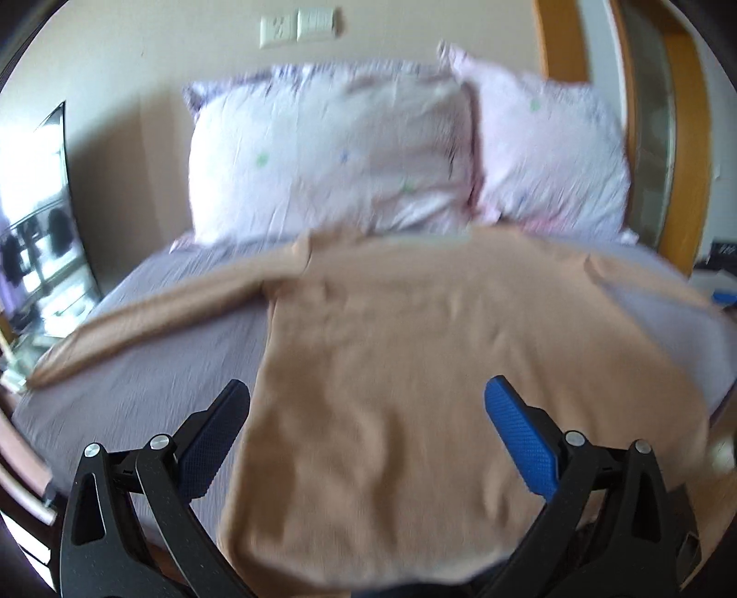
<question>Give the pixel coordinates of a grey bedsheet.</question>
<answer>(138, 368)</answer>
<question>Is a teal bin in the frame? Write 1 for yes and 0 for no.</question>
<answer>0</answer>
